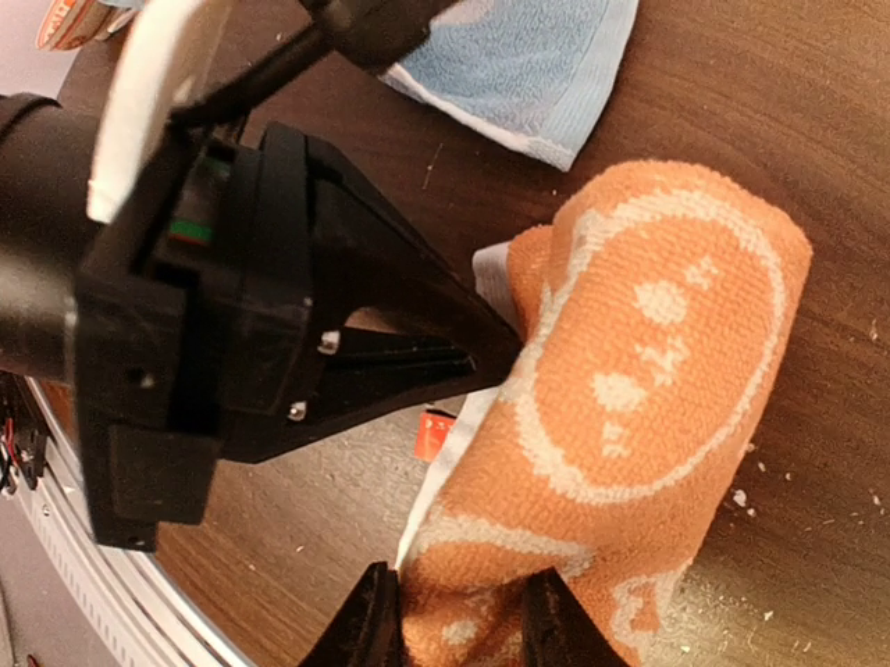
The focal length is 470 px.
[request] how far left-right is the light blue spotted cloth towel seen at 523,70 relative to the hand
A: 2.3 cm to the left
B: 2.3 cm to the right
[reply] B
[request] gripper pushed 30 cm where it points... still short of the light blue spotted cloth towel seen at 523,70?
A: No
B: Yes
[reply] A
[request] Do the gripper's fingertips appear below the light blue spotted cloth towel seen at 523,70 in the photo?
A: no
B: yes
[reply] B
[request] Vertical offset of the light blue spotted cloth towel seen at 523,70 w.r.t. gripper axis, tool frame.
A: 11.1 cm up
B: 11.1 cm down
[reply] A
